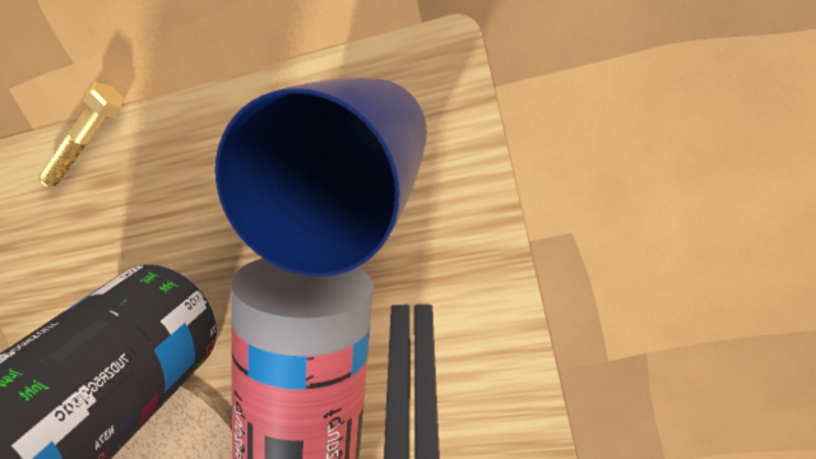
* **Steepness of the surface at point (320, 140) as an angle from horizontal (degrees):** 81°
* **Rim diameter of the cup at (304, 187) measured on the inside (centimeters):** 5.1 centimeters
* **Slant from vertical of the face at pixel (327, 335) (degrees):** 50°
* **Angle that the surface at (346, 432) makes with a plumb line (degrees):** 24°
